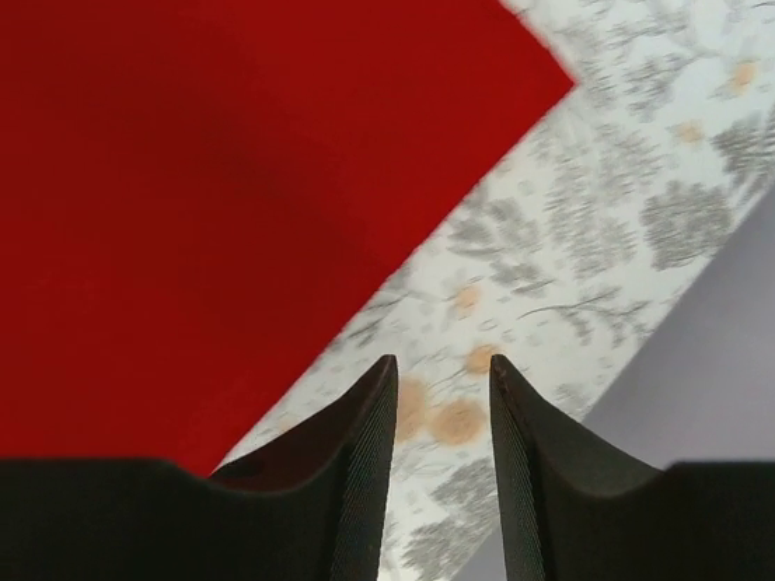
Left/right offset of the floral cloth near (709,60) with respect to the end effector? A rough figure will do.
My estimate is 14 centimetres right.

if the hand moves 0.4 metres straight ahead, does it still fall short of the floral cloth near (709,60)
Nope.

